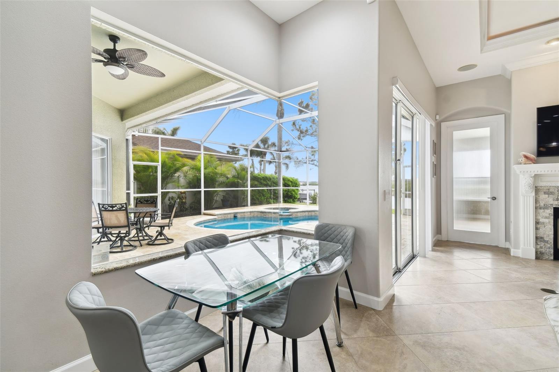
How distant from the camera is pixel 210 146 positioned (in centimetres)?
269

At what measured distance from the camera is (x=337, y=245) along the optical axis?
205 cm

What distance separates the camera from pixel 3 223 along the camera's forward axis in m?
1.36

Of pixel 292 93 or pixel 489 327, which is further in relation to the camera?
pixel 292 93

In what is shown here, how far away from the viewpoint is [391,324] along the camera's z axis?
7.13ft

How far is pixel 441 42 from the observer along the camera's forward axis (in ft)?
11.6

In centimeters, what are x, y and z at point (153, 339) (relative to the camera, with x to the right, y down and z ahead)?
(-65, 79, 125)

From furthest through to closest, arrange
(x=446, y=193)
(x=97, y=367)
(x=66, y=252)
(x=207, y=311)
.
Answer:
1. (x=446, y=193)
2. (x=207, y=311)
3. (x=66, y=252)
4. (x=97, y=367)

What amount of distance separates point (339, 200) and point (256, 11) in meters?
2.52

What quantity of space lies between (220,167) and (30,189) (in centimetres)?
162

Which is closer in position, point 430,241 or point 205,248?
point 205,248

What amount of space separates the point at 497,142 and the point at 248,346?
222 inches

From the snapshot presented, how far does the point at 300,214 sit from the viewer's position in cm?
335

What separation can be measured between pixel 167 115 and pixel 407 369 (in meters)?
2.71

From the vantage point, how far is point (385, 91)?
8.18 ft

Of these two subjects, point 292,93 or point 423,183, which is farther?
point 423,183

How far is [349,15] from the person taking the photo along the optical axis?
2.58 metres

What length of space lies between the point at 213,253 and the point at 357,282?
1.56 metres

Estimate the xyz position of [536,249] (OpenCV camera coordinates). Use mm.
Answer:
(4175, 1032, 3951)

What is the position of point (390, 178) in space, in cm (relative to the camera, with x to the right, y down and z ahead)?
(123, -8, 267)

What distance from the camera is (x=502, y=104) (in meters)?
4.49

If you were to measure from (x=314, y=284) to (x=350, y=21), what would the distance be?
2676 millimetres

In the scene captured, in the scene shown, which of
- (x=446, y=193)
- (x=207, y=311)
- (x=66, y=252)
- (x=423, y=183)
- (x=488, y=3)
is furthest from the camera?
(x=446, y=193)
